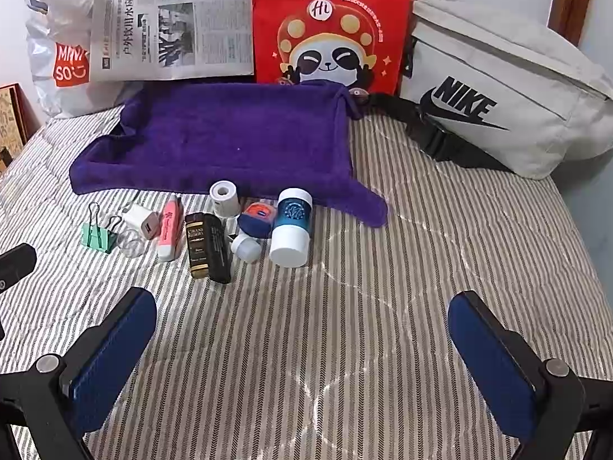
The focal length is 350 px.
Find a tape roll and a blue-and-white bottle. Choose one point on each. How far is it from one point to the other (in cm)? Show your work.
Tape roll: pixel (224, 197), depth ≈ 35.2 cm
Blue-and-white bottle: pixel (291, 226), depth ≈ 32.2 cm
Offset across the image ≈ 7.5 cm
Depth offset = 35.2 - 32.2 = 3.0 cm
Distance = sqrt(offset across the image^2 + depth offset^2) = sqrt(7.5^2 + 3.0^2) = 8.1 cm
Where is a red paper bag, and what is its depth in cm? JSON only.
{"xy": [332, 14], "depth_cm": 44.1}
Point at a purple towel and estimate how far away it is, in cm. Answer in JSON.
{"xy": [228, 137], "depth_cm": 46.7}
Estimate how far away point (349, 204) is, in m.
0.365
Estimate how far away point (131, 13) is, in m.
0.446
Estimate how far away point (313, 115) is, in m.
0.502
